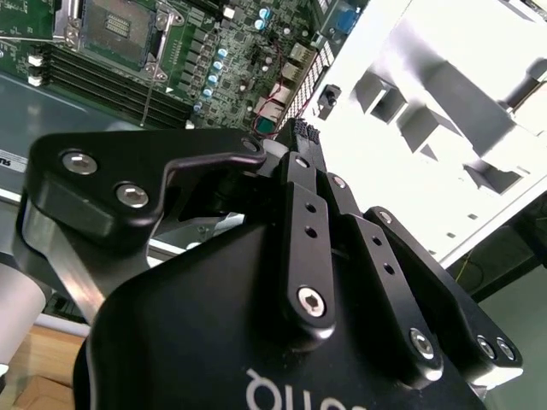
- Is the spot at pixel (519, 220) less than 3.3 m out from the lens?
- yes
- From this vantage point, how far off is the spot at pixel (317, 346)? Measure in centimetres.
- 6.8 cm
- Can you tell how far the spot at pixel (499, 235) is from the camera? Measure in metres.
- 1.529 m
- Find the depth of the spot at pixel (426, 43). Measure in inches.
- 12.2 in
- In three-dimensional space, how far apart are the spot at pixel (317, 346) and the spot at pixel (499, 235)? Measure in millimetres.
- 1791 mm
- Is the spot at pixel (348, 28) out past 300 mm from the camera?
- no
